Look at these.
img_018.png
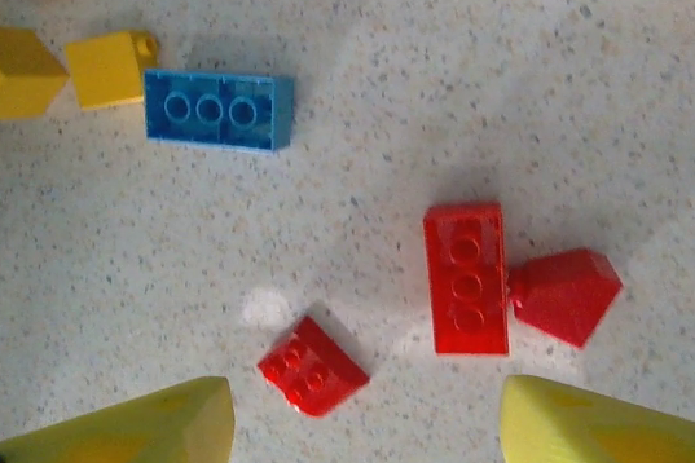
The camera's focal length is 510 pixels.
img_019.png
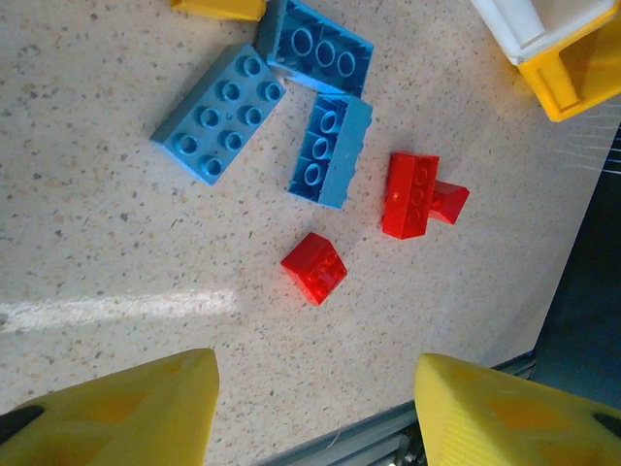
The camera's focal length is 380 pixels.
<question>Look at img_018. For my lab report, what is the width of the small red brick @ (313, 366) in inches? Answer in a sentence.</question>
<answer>The estimated width of the small red brick @ (313, 366) is 1.8 inches.</answer>
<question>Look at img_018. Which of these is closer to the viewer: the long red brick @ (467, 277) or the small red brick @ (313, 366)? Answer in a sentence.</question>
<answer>In the comparison between the long red brick @ (467, 277) and the small red brick @ (313, 366), the closer to the camera is the long red brick.</answer>
